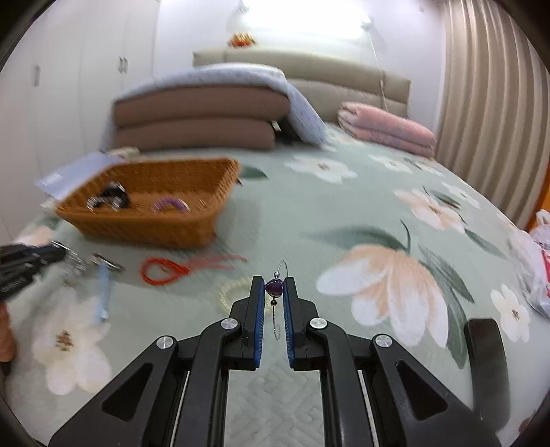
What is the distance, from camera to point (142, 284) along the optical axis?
0.19 meters

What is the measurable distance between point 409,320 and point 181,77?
2.634 feet

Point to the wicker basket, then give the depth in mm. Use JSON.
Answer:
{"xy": [148, 206], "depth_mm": 301}

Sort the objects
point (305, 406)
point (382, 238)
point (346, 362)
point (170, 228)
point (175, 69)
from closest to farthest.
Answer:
1. point (346, 362)
2. point (305, 406)
3. point (170, 228)
4. point (382, 238)
5. point (175, 69)

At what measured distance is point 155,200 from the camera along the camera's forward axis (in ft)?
1.05

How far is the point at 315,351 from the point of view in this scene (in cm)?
6.9

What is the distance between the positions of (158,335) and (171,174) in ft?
0.92

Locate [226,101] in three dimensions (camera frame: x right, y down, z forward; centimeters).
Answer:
(-15.0, -39.6, 56.1)

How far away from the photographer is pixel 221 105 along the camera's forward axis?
0.56 m

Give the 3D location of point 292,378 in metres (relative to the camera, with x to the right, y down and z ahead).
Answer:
(0.014, 0.117, 0.135)

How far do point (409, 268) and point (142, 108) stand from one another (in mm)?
824

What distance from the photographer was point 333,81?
134.3cm

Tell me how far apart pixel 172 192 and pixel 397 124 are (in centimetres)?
125.9

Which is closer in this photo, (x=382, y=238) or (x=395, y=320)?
(x=395, y=320)

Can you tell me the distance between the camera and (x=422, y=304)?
0.19m

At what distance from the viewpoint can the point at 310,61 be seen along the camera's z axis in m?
1.25

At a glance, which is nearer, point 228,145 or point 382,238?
point 382,238

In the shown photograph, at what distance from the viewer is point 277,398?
0.12 meters

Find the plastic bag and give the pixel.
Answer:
[541, 234]
